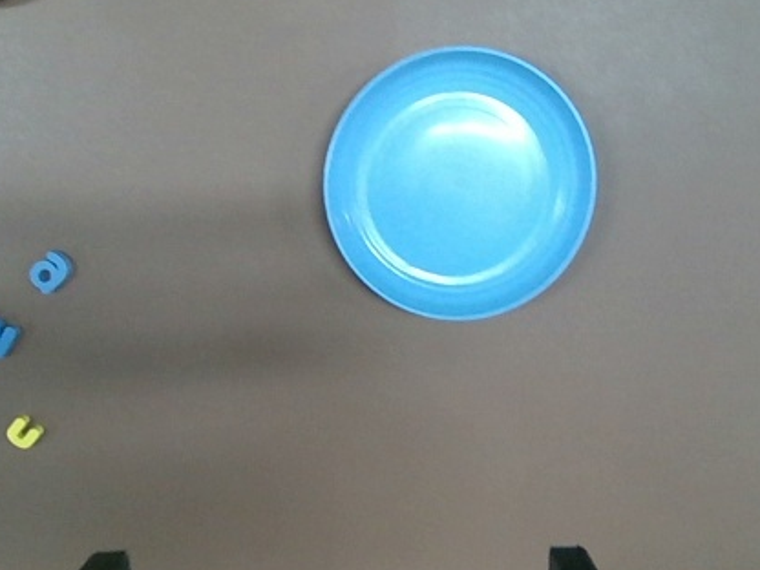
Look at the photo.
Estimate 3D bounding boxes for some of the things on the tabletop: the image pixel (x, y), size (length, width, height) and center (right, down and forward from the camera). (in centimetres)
1. blue plate: [459, 183]; [19.3, 19.3, 2.0]; [5.9, -7.3, 52.9] cm

